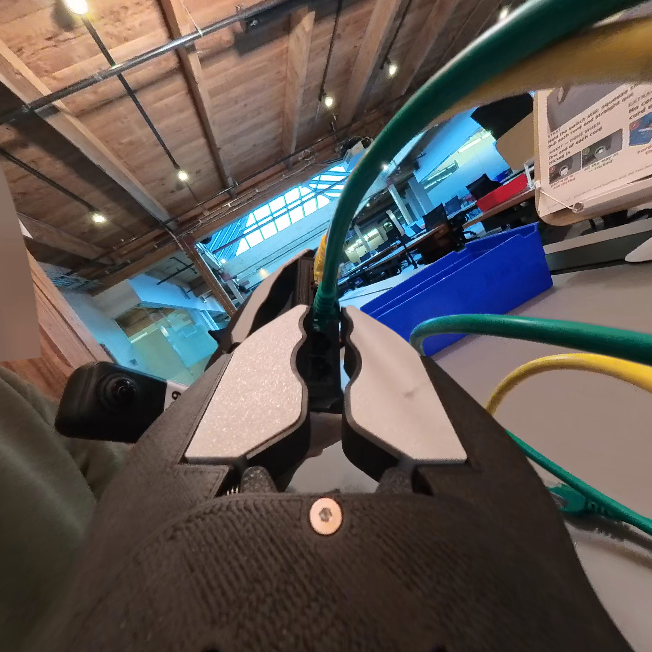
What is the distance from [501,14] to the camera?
4639 mm

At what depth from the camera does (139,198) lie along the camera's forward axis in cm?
365.5

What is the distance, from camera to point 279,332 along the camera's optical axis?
0.348ft

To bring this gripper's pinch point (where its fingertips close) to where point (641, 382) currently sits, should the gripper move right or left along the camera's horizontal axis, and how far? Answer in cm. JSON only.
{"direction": "right", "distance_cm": 8.5}

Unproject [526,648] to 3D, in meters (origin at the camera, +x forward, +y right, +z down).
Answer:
(0.037, 0.027, 0.044)

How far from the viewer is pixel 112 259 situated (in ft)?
15.23

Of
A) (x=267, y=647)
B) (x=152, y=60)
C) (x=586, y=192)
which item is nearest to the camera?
(x=267, y=647)

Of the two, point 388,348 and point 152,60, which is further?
point 152,60

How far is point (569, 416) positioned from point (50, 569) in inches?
15.70

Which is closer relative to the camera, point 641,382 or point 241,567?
point 241,567

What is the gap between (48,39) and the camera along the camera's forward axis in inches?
78.41

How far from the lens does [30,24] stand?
187.4cm

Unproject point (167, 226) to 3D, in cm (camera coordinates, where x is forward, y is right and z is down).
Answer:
(468.9, -271.5, -170.3)

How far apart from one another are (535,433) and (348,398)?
0.22 meters

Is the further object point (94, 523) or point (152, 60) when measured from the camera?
point (152, 60)

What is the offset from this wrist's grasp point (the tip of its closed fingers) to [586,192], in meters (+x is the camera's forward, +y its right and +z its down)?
(0.195, 0.323, -0.158)

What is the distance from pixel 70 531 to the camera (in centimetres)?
21.4

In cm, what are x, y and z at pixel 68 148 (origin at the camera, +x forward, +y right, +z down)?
(281.2, -264.8, -182.1)

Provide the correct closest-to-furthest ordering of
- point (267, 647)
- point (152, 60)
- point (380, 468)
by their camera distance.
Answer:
1. point (267, 647)
2. point (380, 468)
3. point (152, 60)

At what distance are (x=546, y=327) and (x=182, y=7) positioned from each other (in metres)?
3.26

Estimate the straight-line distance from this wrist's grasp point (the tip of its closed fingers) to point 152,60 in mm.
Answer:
3754

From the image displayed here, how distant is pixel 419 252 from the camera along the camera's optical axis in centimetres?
373.7

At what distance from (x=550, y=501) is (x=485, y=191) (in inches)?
184.04

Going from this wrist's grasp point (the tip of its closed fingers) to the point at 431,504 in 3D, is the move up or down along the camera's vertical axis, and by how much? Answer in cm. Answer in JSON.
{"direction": "down", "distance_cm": 4.2}

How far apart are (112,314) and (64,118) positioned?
10.771 feet

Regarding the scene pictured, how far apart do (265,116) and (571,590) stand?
5.19m

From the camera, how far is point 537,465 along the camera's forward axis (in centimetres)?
19.6
